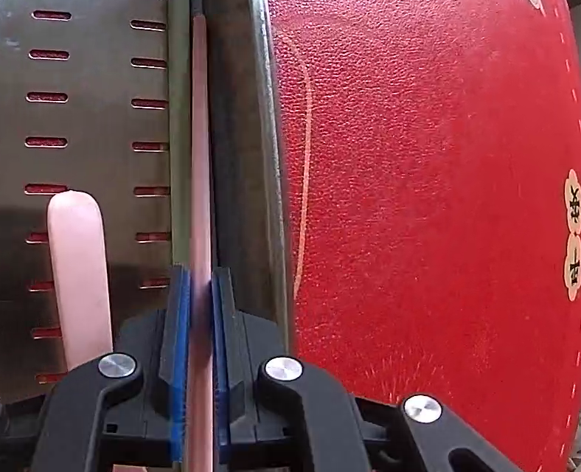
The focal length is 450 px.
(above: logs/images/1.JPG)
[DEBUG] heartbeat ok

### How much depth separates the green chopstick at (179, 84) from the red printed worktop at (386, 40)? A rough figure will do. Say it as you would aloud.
Seven centimetres.

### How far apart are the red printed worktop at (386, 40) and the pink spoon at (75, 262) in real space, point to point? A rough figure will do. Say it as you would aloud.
Nineteen centimetres.

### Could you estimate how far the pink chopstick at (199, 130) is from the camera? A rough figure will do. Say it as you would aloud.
Fifteen centimetres.

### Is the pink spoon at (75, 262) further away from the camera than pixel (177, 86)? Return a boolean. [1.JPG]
False

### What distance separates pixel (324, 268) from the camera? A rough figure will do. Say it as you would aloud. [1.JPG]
Nineteen centimetres.

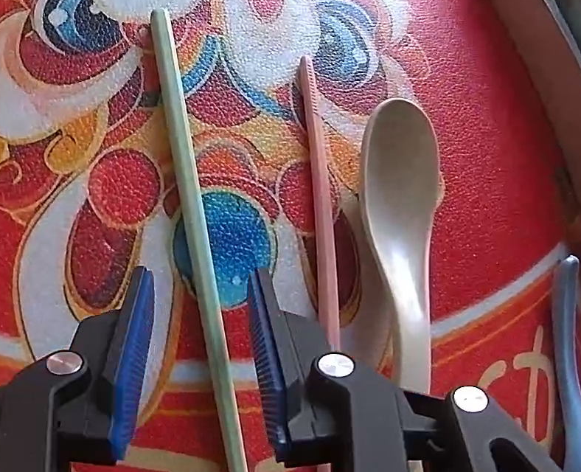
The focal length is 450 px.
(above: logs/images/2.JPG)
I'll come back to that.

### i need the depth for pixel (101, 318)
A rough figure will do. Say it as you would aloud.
Ten centimetres.

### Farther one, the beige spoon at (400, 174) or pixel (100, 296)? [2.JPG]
The beige spoon at (400, 174).

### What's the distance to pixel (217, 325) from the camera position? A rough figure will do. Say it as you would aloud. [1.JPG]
Ten centimetres.

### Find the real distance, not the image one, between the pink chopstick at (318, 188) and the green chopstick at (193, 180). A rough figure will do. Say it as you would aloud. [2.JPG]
Four centimetres.

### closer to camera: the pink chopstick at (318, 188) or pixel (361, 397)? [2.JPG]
Pixel (361, 397).

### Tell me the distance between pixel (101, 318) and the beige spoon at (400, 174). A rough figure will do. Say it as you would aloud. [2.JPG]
Twelve centimetres.

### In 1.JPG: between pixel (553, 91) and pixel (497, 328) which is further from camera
Pixel (553, 91).

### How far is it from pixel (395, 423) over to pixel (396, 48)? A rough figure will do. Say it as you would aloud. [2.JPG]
Eighteen centimetres.

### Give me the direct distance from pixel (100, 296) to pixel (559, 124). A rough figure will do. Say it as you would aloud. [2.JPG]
Twenty-six centimetres.

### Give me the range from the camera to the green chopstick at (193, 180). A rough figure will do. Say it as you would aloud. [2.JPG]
Fourteen centimetres.

